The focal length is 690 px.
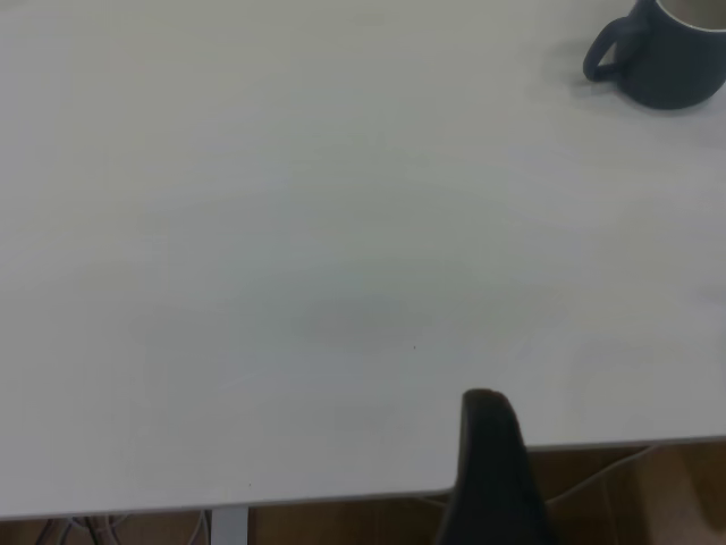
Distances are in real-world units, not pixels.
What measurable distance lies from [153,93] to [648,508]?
1.106 metres

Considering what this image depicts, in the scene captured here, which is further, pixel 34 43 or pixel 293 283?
pixel 34 43

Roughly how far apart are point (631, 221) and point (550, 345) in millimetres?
123

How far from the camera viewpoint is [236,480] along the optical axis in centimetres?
45.4

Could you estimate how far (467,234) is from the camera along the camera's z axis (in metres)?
0.530

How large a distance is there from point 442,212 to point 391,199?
41 millimetres

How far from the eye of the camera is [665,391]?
478 mm

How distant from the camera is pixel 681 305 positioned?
504 millimetres

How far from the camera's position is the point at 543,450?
18.32 inches

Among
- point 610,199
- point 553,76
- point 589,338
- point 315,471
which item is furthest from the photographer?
point 553,76

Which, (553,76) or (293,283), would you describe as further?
(553,76)

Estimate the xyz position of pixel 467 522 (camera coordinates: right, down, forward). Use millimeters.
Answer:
(12, 30, 86)

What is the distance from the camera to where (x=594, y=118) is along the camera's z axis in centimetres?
57.6

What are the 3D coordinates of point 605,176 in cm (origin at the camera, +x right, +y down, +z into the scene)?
(18.5, -8.2, 55.2)

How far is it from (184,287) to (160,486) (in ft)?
0.461

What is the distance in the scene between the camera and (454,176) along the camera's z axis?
0.552 metres

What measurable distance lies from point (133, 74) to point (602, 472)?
1.065 metres

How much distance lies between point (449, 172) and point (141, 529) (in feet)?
3.018

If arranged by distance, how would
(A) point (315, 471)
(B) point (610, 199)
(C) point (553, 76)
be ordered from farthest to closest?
(C) point (553, 76)
(B) point (610, 199)
(A) point (315, 471)

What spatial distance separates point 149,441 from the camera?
46.5 cm

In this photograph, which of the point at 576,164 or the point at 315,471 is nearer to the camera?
the point at 315,471

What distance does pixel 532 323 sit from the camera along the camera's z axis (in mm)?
499

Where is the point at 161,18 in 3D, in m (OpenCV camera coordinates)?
(-0.185, -0.232, 0.621)
